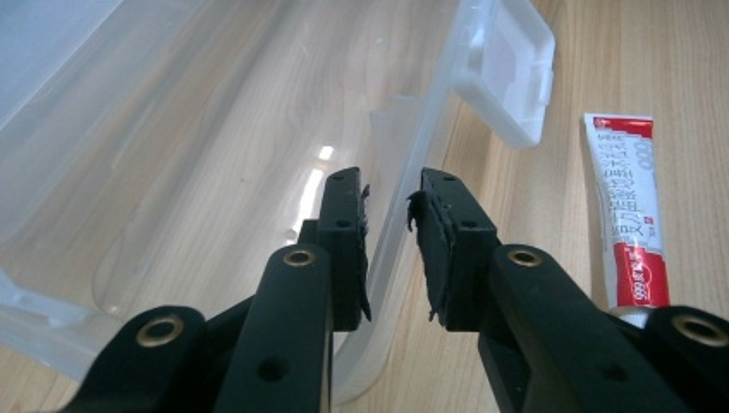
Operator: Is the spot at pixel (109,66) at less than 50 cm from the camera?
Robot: yes
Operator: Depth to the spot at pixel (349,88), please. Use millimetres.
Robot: ~257 mm
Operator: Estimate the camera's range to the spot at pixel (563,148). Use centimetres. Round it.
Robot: ~21 cm
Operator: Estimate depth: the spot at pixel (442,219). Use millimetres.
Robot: ~88 mm
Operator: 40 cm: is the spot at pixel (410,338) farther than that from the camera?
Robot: no
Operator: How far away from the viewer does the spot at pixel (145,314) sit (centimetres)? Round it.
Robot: ~6 cm
